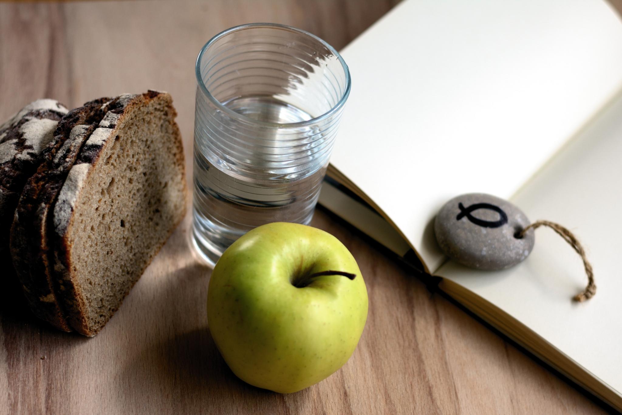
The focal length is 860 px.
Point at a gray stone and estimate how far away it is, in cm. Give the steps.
Pixel: (483, 231)
Endpoints: (436, 219), (532, 245)
Size in pixels = sqrt((532 - 436)^2 + (245 - 219)^2) = 99 px
True size ≈ 5.0 cm
Distance = focal length * true size / size in pixels = 860 * 5.0 / 99 = 43.4 cm
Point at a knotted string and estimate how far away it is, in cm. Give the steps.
Pixel: (576, 248)
Endpoints: (545, 220), (595, 293)
Size in pixels = sqrt((595 - 545)^2 + (293 - 220)^2) = 88 px
True size ≈ 4.5 cm
Distance = focal length * true size / size in pixels = 860 * 4.5 / 88 = 44.0 cm
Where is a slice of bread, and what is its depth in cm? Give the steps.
Pixel: (117, 206)
Endpoints: (76, 330), (157, 93)
Size in pixels = sqrt((157 - 76)^2 + (330 - 93)^2) = 250 px
True size ≈ 11.4 cm
Distance = focal length * true size / size in pixels = 860 * 11.4 / 250 = 39.2 cm
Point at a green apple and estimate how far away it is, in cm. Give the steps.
Pixel: (287, 306)
Endpoints: (273, 390), (299, 224)
Size in pixels = sqrt((299 - 273)^2 + (390 - 224)^2) = 168 px
True size ≈ 7.0 cm
Distance = focal length * true size / size in pixels = 860 * 7.0 / 168 = 35.8 cm
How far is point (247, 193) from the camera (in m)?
0.403
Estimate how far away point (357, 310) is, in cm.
36.7
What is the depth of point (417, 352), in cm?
42.2
